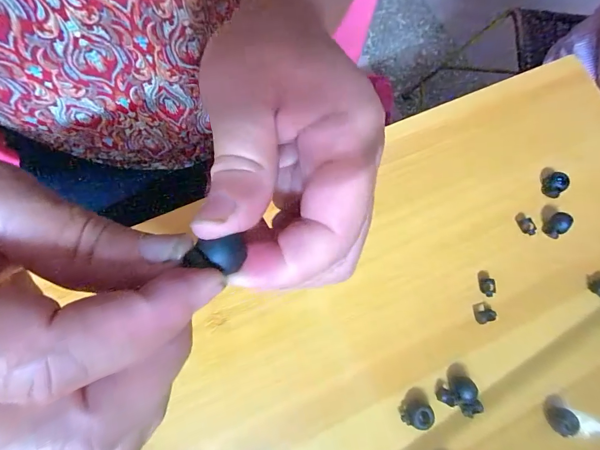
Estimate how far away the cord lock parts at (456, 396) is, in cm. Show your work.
Edges: (435, 395), (478, 395)
True size ≈ 2.7 cm
Size in the image = 478 - 435 = 43 px
Focal length ≈ 340 px
Depth = focal length × true size / size in the image = 340 × 2.7 / 43 = 21.3 cm
